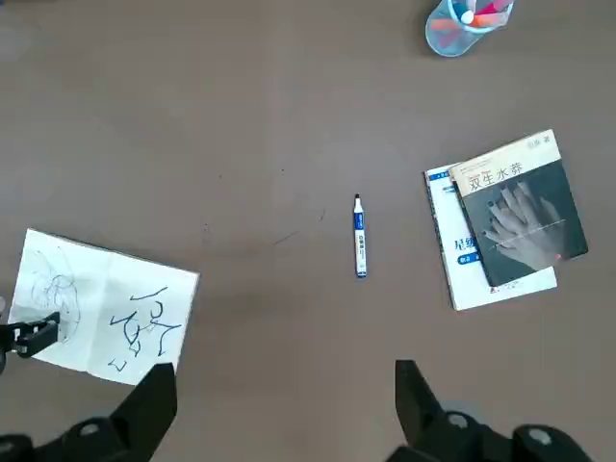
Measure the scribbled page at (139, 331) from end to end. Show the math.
True span ≈ 20.5 cm
Opposite edges: (127, 382), (156, 264)
Apparent span = √((156 - 127)² + (382 - 264)²) = 122 px
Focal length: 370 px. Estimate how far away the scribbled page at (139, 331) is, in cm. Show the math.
Depth = focal length × true span / apparent span = 370 × 20.5 / 122 = 62.2 cm
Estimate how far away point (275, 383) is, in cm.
63.4
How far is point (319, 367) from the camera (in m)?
0.632
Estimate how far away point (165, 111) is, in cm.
59.7
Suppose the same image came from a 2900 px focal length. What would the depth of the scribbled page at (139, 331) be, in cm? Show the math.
Depth = focal length × true span / apparent span = 2900 × 20.5 / 122 = 487.3 cm
